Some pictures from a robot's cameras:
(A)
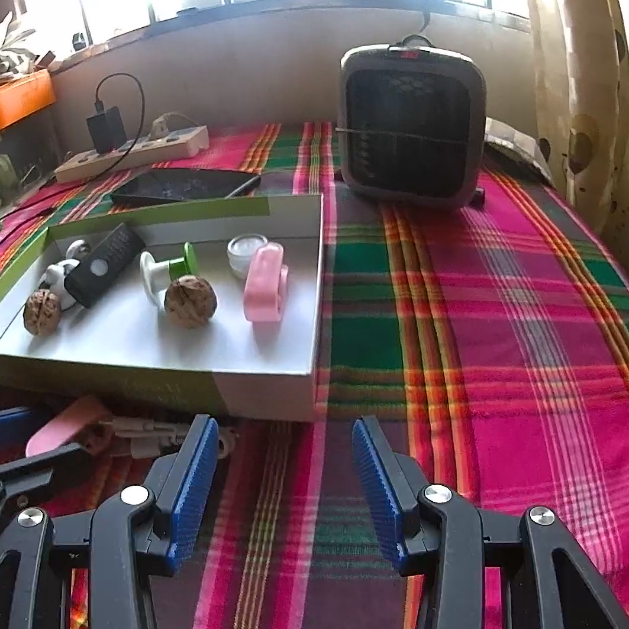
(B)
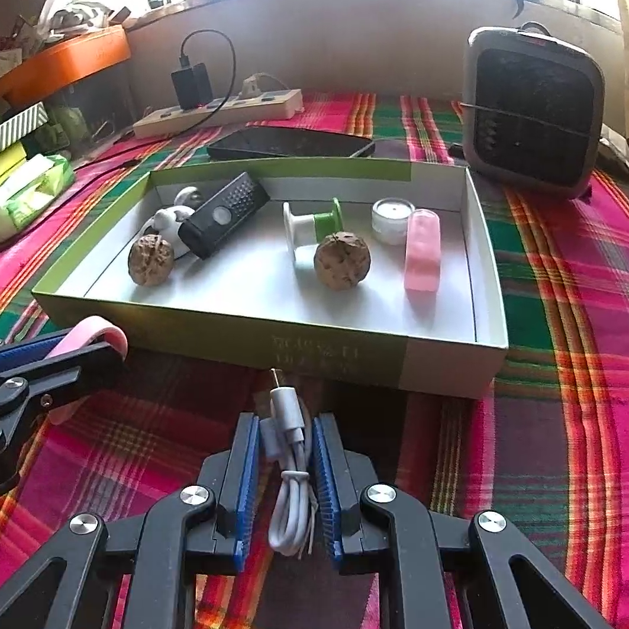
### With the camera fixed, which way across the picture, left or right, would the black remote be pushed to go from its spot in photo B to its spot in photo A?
left

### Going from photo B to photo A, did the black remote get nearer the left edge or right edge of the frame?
left edge

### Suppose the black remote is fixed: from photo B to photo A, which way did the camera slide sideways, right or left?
right

